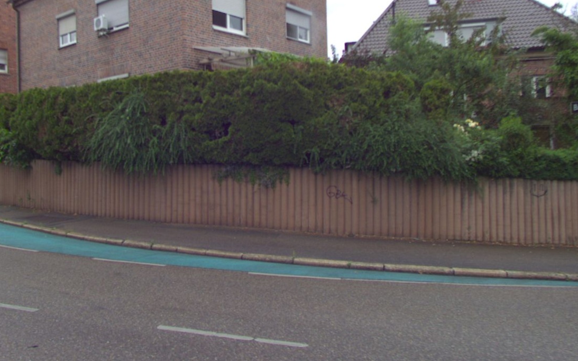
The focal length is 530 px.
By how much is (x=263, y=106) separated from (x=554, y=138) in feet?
47.4

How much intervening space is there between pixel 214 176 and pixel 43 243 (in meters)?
4.52

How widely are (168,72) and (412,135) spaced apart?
7.81 meters

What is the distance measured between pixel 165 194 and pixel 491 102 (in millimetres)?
16378

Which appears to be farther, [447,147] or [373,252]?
[447,147]

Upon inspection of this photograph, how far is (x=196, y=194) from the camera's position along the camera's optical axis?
13773mm

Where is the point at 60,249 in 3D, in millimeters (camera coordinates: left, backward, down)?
(4647, -10305, 1372)

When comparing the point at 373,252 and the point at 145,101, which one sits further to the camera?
the point at 145,101

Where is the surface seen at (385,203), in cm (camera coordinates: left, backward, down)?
(-229, -1330, 52)

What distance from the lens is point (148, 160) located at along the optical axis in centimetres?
1377

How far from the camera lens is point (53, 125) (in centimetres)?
1470

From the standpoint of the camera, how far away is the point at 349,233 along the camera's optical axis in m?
13.3

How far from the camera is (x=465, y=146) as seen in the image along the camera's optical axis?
1347 centimetres

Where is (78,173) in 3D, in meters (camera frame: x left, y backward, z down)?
(6.40, -15.35, -0.19)

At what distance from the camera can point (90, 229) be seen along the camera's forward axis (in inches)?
517

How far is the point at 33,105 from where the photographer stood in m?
15.1

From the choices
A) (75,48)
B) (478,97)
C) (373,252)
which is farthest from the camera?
(478,97)

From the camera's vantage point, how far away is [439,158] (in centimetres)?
1301

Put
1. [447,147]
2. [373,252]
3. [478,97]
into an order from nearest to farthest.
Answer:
[373,252]
[447,147]
[478,97]

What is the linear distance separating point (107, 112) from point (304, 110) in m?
5.44

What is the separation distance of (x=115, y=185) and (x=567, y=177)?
1162 centimetres

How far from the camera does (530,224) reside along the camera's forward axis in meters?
13.7
